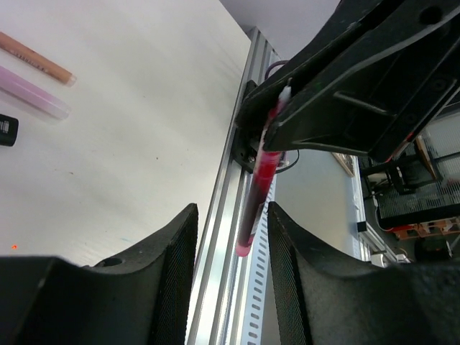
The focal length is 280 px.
If the gripper must move away from the pale pink-lilac pen at (32, 92), should it shift left or right in this view?
[A] left
[B] right
[B]
Imagine arms parked at each side of the frame. Which arm, left or right, would need to stretch less to reach the orange pen at (36, 57)?
[A] right
[B] left
[B]
Where should a text box go to avoid covering the orange pen at (36, 57), right or left?
[A] right
[B] left
[A]
